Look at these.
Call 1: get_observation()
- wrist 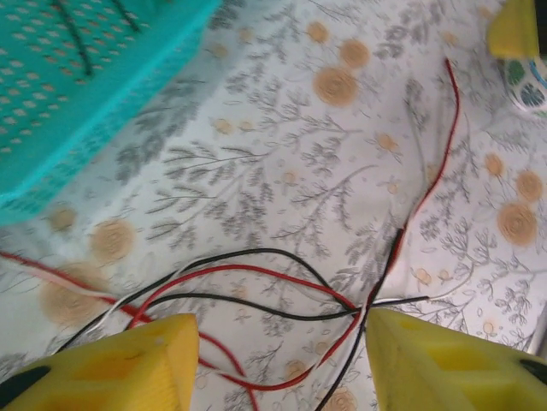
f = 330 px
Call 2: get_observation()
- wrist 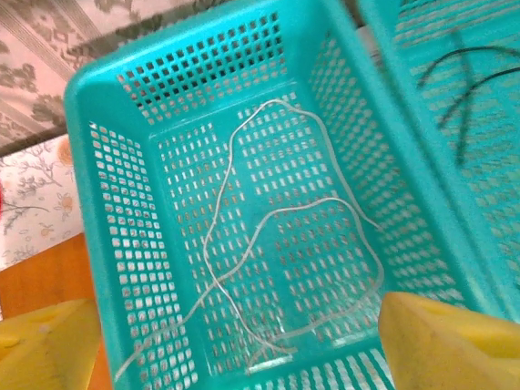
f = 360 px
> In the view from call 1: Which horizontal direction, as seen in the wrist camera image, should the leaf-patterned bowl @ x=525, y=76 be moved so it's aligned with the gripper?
left
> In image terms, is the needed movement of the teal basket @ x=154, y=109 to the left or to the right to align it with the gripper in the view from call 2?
right
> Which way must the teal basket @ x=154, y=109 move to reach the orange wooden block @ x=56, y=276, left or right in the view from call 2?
left
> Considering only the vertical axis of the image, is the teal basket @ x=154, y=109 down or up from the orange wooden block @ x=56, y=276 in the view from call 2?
up
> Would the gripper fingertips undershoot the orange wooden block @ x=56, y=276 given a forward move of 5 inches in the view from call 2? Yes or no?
yes
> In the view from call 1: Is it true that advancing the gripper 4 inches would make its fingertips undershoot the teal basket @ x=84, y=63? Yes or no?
yes
